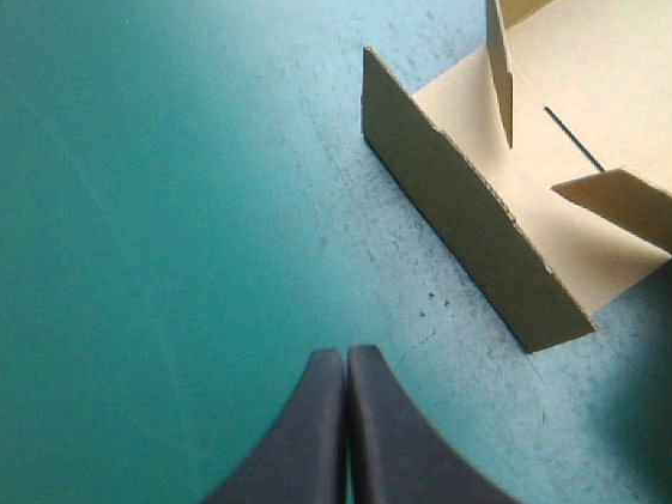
**Question:** The spot at pixel (388, 77) closer than 500 mm to the lens? Answer yes or no.
**Answer:** yes

**Question:** Checking: how far is the spot at pixel (114, 219) from my camera right now, in millimeters?
**Answer:** 413 mm

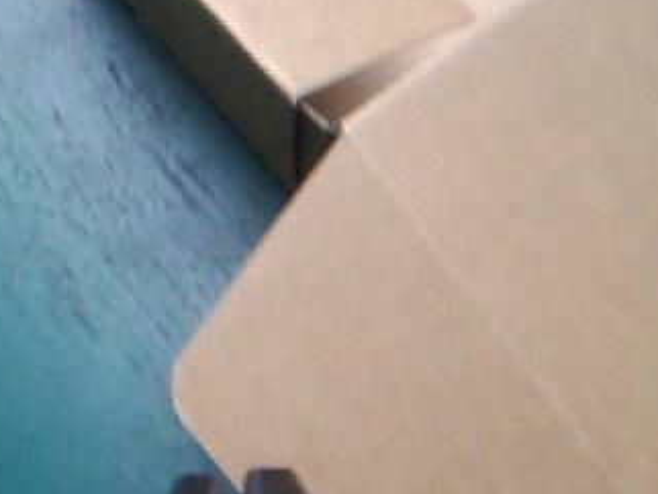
**Question:** The spot at pixel (107, 264) closer than 1000 mm to the lens? Answer yes or no.
**Answer:** yes

**Question:** Checking: how far is the spot at pixel (162, 213) from my camera right now, in millimeters?
**Answer:** 415 mm

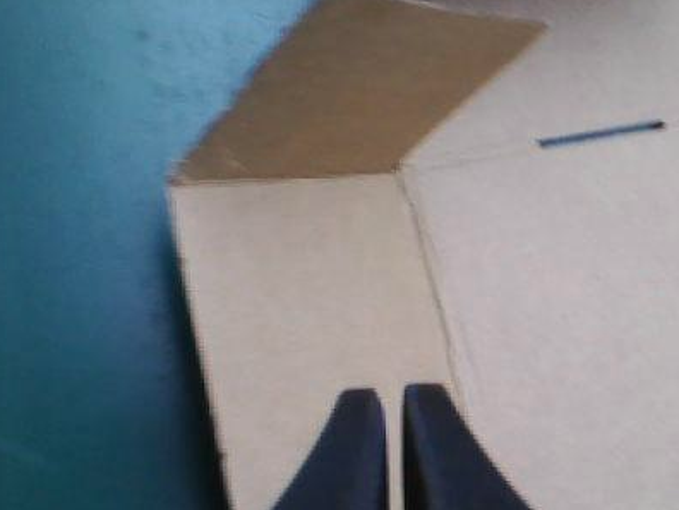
**Question:** The spot at pixel (525, 320) closer than 150 mm to the lens? Answer yes or no.
**Answer:** no

**Question:** Checking: how far is the spot at pixel (530, 115) from my camera right now, in millimeters?
**Answer:** 336 mm

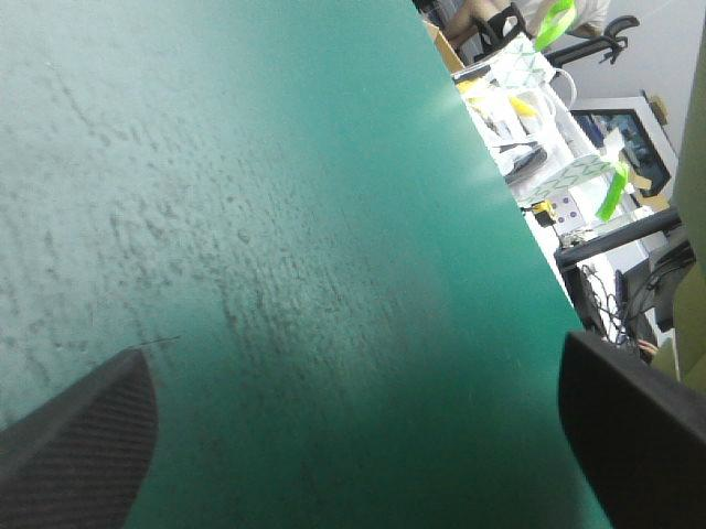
**Question:** The spot at pixel (287, 74) closer than 190 mm to the lens? Answer yes or no.
**Answer:** no

**Question:** Checking: how far is the spot at pixel (333, 67) from my camera right now, in millimeters?
**Answer:** 530 mm

